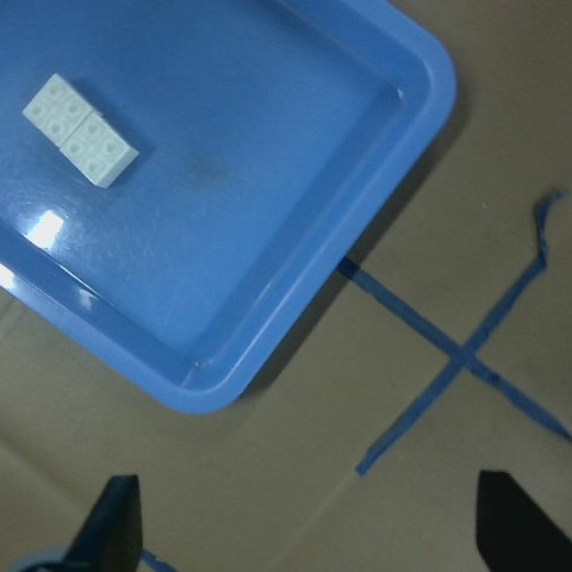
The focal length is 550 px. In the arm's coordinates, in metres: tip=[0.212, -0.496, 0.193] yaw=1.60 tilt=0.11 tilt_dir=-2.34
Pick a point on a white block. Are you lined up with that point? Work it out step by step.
White block: at (97, 149)
Going straight down, the gripper lands at: (308, 370)
Offset right in the image ≈ -0.126 m
Offset up in the image ≈ 0.142 m
Image right, in the arm's axes = (cos(yaw), sin(yaw)) = (cos(1.60), sin(1.60)) = (-0.029, 1.000)
Image up, in the arm's axes = (-sin(yaw), cos(yaw)) = (-1.000, -0.029)
Move = offset right * image right + offset up * image up = -0.126 * (-0.029, 1.000) + 0.142 * (-1.000, -0.029) = (-0.138, -0.130) m
Target = tip + move = (0.212, -0.496) + (-0.138, -0.130) = (0.074, -0.626) m
Distance to move = sqrt((-0.138)^2 + (-0.130)^2) = 0.190 m
Lined up (within 0.02 m)? 0.190 >= 0.02, so no
